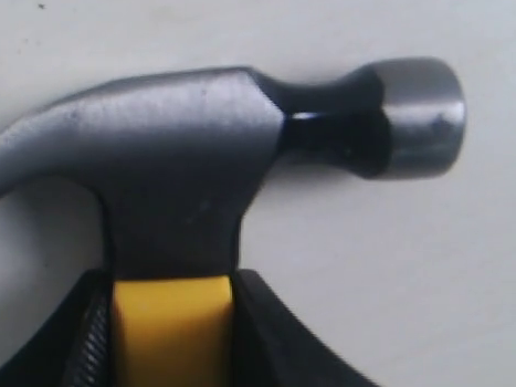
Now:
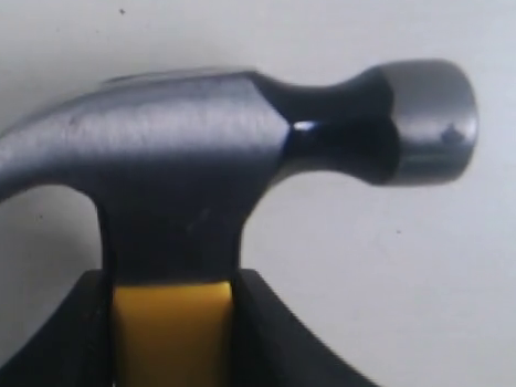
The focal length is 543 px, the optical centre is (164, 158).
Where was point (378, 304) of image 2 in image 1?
[480, 224]
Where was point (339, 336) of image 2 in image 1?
[446, 277]
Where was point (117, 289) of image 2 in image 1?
moved
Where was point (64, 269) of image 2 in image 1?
hidden
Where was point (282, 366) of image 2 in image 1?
on the gripper
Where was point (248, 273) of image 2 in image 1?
on the gripper
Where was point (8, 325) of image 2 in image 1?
out of view
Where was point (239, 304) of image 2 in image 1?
on the gripper
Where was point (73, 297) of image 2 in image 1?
on the gripper
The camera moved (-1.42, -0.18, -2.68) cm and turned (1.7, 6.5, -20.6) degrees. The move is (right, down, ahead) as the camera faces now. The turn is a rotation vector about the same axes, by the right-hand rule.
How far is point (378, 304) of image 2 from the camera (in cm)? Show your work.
In image 1: (480, 224)
Lens distortion: small
With the camera's turn undone = (480, 224) rotated by (-1.7, -6.5, 20.6) degrees = (362, 328)
Shift in y = 328 - 304 = 24 px
Pixels from centre = 328 - 158 = 170 px
Depth = (focal length * move down - pixels from centre * move ahead) / shift = (543 * (-0.18) - 170 * (-2.68)) / 24 = (-97.74 - (-455.6)) / 24 = 357.86 / 24 = 14.9 cm
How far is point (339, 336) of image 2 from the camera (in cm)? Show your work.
In image 1: (446, 277)
Lens distortion: small
With the camera's turn undone = (446, 277) rotated by (-1.7, -6.5, 20.6) degrees = (316, 366)
Shift in y = 366 - 336 = 30 px
Pixels from centre = 366 - 158 = 208 px
Depth = (focal length * move down - pixels from centre * move ahead) / shift = (543 * (-0.18) - 208 * (-2.68)) / 30 = (-97.74 - (-557.44)) / 30 = 459.7 / 30 = 15.3 cm
